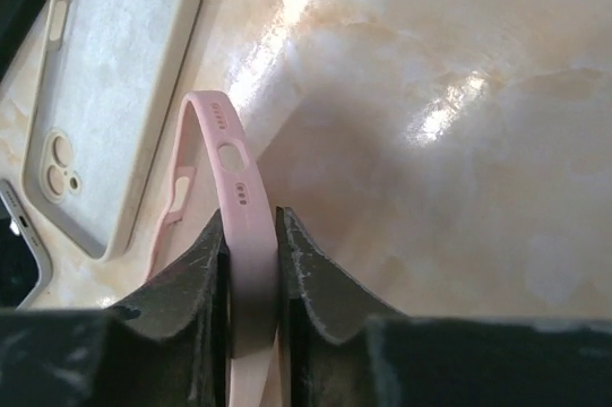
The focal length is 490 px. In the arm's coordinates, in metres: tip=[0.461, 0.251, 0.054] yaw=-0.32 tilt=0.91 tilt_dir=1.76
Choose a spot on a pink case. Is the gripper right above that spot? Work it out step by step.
Pink case: at (249, 239)
Going straight down, the gripper lands at: (307, 198)
Offset right in the picture: about 0.017 m, ignoring height (the point only appears left of the landing spot because of the viewpoint)
Offset up in the picture: about 0.003 m
Picture right, in the arm's axes = (cos(yaw), sin(yaw)) = (cos(-0.32), sin(-0.32)) = (0.949, -0.315)
Picture up, in the arm's axes = (-sin(yaw), cos(yaw)) = (0.315, 0.949)
Move = offset right * picture right + offset up * picture up = 0.017 * (0.949, -0.315) + 0.003 * (0.315, 0.949) = (0.017, -0.003) m
Goal = tip + move = (0.461, 0.251) + (0.017, -0.003) = (0.478, 0.248) m
Distance to move = sqrt(0.017^2 + (-0.003)^2) = 0.017 m
Lined up (within 0.02 m)? 0.017 < 0.02, so yes
